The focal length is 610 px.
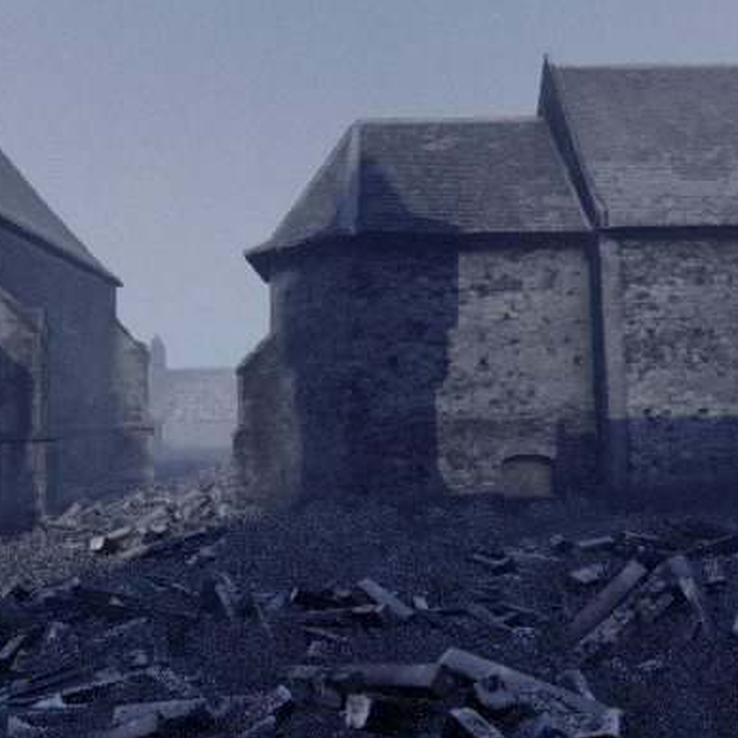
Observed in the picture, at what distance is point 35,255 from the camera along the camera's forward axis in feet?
56.1

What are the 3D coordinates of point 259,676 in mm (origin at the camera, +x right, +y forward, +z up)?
(-983, 5559, -2800)

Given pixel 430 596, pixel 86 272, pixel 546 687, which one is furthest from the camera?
pixel 86 272

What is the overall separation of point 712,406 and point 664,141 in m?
7.63

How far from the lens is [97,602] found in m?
7.73

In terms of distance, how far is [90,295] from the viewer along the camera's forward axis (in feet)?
66.8

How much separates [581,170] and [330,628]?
1355 centimetres

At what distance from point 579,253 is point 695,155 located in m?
4.72

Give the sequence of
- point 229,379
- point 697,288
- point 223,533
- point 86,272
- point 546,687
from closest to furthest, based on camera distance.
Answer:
point 546,687 < point 223,533 < point 697,288 < point 86,272 < point 229,379

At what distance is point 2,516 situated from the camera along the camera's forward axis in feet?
47.1

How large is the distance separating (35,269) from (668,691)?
1768 centimetres

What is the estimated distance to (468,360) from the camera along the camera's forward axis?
1520 cm

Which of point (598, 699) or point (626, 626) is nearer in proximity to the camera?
point (598, 699)

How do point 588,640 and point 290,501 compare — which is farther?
point 290,501

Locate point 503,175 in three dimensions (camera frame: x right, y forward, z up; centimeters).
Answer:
(375, 1678, 535)

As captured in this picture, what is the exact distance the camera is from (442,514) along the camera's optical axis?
13943 millimetres

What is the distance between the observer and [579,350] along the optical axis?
1530cm

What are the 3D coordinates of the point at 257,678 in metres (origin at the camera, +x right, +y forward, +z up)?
(-0.95, 5.29, -2.68)

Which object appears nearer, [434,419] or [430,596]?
[430,596]

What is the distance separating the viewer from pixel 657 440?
1440 centimetres

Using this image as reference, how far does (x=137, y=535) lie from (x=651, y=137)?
1644 cm

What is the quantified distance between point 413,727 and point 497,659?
1.28m

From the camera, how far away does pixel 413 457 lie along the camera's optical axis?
49.2 feet
